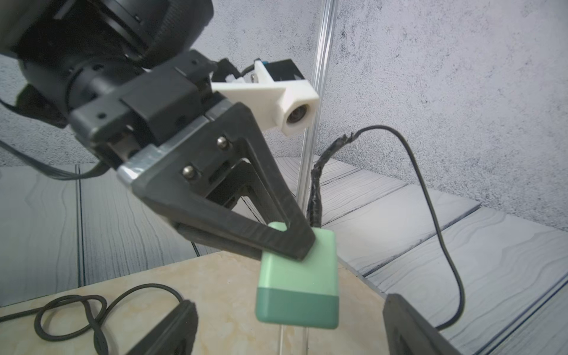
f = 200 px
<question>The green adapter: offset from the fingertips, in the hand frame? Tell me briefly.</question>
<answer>The fingertips need to go 0.8 cm right, 0.6 cm up and 0.4 cm forward.</answer>
